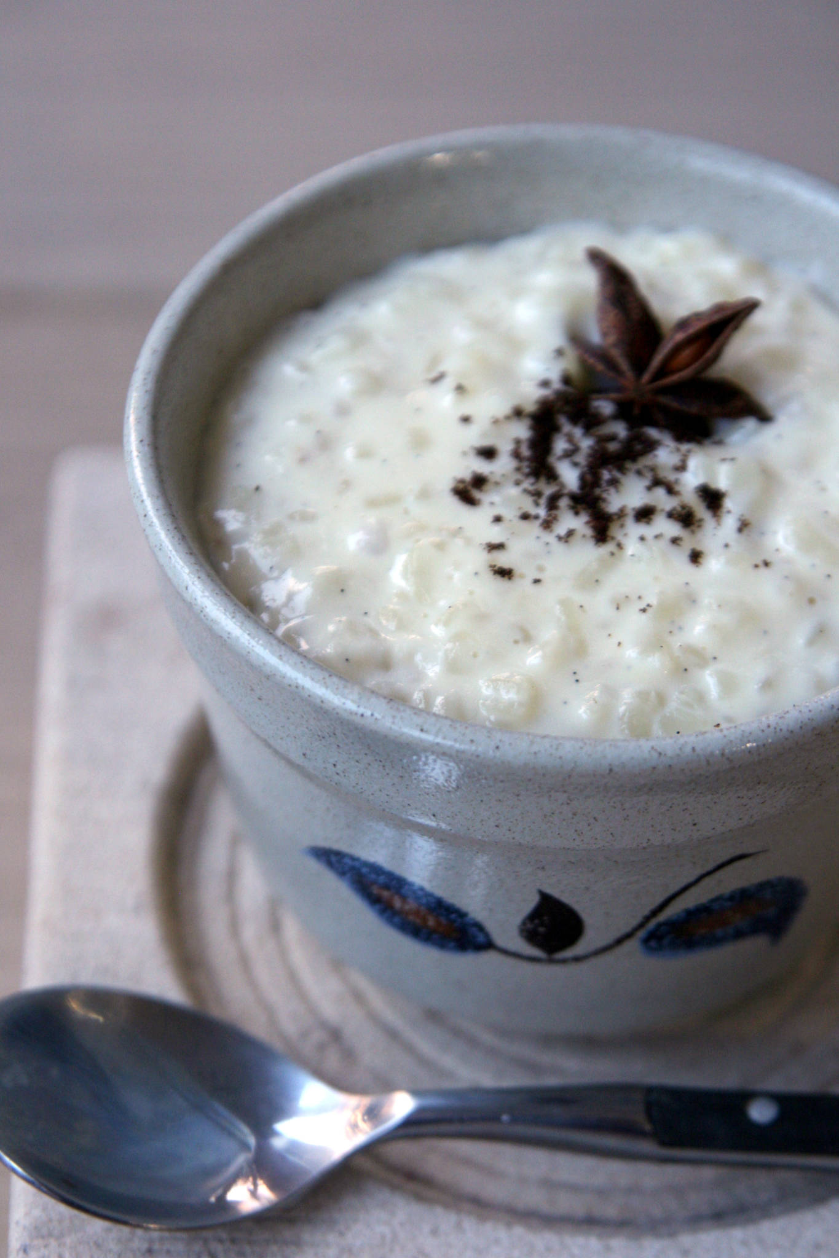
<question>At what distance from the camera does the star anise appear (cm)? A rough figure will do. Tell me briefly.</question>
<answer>About 21cm from the camera.</answer>
